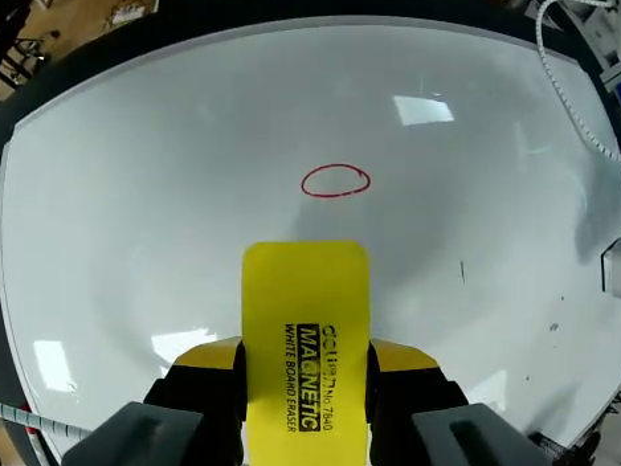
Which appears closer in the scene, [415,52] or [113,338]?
[113,338]

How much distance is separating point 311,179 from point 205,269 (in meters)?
0.093

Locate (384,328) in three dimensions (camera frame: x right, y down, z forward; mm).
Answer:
(50, 65, 177)

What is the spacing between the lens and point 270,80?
0.191 metres

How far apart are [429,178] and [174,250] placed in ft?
0.620

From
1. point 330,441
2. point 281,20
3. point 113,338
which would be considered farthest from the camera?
point 281,20

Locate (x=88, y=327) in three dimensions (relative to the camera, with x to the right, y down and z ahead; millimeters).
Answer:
(-177, 78, 162)

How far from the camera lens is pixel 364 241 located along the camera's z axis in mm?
182

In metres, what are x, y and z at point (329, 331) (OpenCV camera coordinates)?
(0.007, 0.035, 0.094)

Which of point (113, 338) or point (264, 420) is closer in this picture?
point (264, 420)

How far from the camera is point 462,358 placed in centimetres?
17.7

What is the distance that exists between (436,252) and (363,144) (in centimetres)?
9.3

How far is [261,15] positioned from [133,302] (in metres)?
0.269

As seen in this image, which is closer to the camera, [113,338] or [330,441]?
[330,441]

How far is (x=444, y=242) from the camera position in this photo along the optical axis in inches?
7.31

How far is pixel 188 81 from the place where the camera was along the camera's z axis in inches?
7.37

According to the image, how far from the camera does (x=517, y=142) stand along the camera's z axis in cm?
20.1

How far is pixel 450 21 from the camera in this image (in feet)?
0.701

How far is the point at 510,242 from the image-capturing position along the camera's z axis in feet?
0.623

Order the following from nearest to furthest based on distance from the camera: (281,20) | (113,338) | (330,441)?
(330,441) → (113,338) → (281,20)

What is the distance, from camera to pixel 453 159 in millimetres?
193

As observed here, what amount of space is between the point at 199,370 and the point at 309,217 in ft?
0.405

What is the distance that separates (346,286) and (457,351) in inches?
5.72
